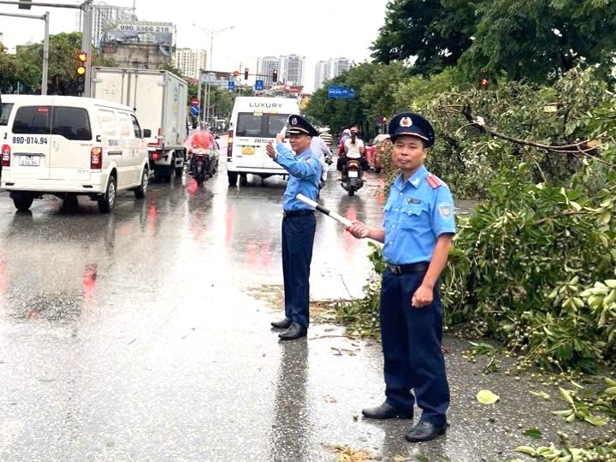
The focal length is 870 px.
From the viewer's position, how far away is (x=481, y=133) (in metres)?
13.2

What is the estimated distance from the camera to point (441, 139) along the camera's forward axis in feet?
48.1

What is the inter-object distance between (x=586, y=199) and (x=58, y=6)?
74.4 feet

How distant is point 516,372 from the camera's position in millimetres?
6451

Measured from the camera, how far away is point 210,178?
89.4ft

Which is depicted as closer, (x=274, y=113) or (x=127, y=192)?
(x=127, y=192)

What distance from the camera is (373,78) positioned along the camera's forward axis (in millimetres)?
65112

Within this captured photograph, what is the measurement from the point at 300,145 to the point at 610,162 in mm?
2538

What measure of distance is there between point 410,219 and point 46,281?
216 inches

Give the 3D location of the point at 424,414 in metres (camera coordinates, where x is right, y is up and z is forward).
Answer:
(0.68, -1.07, 5.06)

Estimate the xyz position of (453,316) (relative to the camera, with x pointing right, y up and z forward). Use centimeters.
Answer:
(126, -73, 754)

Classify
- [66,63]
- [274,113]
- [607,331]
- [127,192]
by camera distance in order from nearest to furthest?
[607,331] < [127,192] < [274,113] < [66,63]

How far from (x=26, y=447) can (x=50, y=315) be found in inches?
128

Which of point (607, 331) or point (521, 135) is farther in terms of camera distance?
point (521, 135)

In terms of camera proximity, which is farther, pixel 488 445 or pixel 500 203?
pixel 500 203

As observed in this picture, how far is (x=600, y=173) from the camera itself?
7.68m

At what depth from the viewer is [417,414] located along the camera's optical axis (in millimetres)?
5515

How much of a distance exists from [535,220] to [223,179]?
69.9 ft

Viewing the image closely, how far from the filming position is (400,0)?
2779 cm

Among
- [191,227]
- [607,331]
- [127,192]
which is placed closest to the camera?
[607,331]

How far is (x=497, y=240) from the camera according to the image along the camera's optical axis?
7.12 metres

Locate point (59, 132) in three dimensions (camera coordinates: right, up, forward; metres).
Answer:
(-4.33, 1.72, 14.97)

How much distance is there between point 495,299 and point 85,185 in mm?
9664
